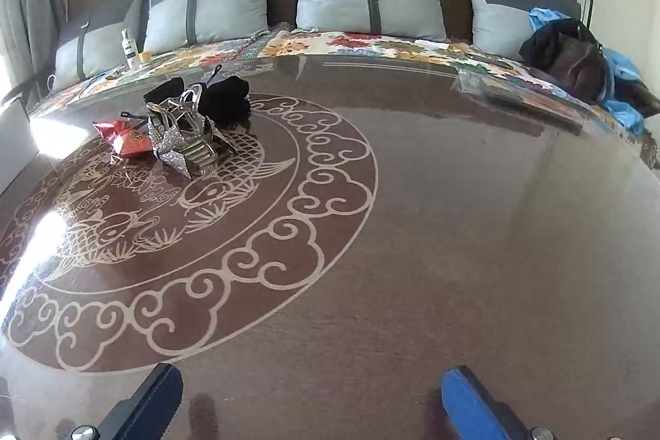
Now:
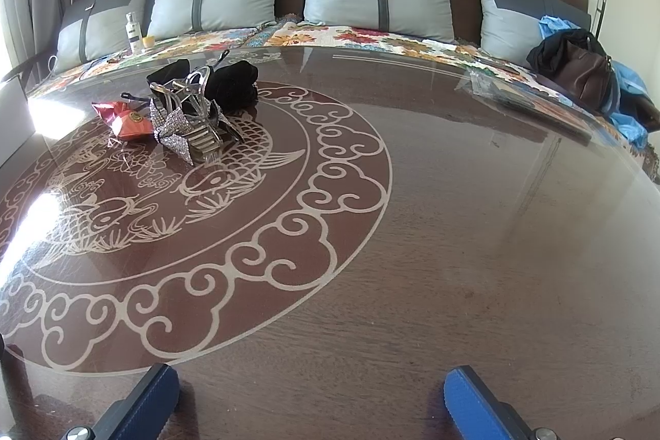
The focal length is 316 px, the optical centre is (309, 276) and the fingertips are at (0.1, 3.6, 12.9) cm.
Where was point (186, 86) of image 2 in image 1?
[180, 104]
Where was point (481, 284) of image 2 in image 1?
[469, 277]
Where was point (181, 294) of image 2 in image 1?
[182, 298]
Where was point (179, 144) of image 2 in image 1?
[177, 160]
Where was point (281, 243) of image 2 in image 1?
[272, 247]
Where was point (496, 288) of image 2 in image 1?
[484, 280]
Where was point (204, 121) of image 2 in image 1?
[199, 136]
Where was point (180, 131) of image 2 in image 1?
[177, 147]
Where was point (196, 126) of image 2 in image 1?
[192, 142]
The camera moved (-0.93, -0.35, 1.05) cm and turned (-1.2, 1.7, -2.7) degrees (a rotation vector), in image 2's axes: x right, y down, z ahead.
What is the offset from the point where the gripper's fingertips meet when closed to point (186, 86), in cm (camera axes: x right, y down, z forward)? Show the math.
Match in image 1: (180, 104)
Lens distortion: too large to triangulate
Depth by eye ≈ 17.9 cm
Right of the camera ≈ -8.6 cm
Down from the camera ≈ -13.3 cm
From the fingertips = (right, down, depth) - fingertips = (-8.6, -13.3, 17.9) - (0.1, 3.6, 12.9) = (-8.7, -16.9, 5.0) cm
Would the fingertips close on that exact spot? no
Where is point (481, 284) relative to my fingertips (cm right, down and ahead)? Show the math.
Match in image 1: (469, 277)
Lens distortion: too large to triangulate
Depth by eye ≈ 14.0 cm
Right of the camera ≈ 8.5 cm
Down from the camera ≈ 0.4 cm
From the fingertips = (right, down, depth) - fingertips = (8.5, 0.4, 14.0) - (0.1, 3.6, 12.9) = (8.4, -3.2, 1.1) cm
Would the fingertips close on that exact spot? no
